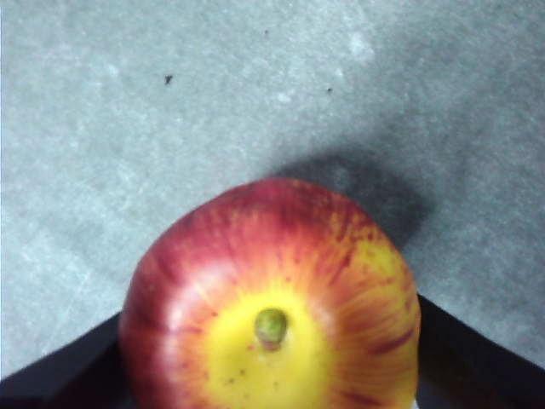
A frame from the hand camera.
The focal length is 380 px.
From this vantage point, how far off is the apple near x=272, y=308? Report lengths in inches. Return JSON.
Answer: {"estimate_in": 3.0}
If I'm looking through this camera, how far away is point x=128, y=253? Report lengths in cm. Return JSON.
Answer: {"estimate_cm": 14.3}
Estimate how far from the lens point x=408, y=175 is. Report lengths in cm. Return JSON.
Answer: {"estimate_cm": 12.8}
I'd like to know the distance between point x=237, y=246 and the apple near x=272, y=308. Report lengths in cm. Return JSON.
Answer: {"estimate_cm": 1.4}
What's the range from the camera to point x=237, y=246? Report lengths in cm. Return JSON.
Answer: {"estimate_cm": 7.5}
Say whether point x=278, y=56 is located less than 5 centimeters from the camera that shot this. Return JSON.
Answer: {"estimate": false}
